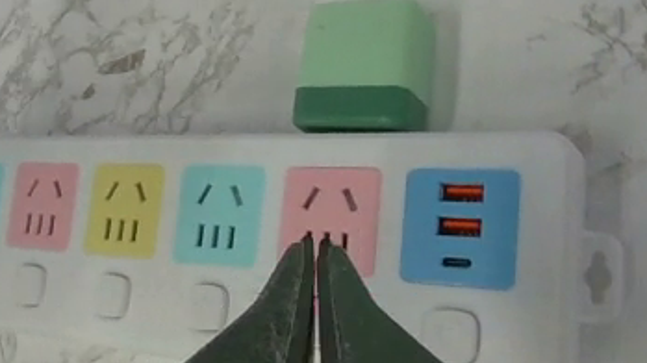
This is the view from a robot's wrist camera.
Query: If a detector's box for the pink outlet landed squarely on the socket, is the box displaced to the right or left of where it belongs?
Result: left
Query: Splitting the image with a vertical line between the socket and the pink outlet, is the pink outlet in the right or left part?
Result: right
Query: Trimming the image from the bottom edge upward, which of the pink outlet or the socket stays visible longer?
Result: the pink outlet
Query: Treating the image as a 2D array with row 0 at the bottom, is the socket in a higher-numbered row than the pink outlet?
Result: no
